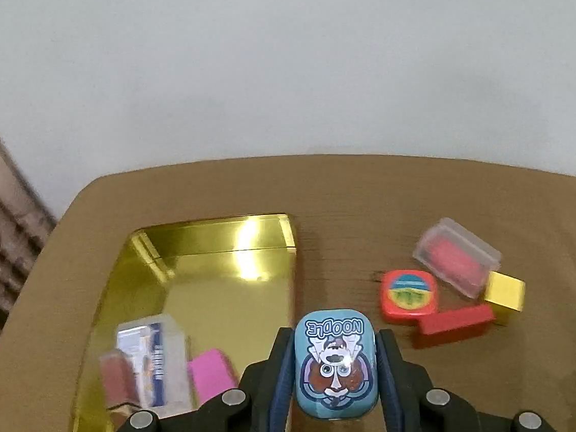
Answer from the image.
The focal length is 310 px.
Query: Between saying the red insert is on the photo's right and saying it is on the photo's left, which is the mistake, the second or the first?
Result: The second.
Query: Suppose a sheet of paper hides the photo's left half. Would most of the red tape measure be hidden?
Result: No.
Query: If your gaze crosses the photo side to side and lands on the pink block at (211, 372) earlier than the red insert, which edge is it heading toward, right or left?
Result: Right.
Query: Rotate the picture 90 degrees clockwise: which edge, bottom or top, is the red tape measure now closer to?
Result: Bottom.
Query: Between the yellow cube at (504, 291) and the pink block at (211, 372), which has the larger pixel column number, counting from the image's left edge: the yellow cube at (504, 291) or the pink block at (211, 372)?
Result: The yellow cube.
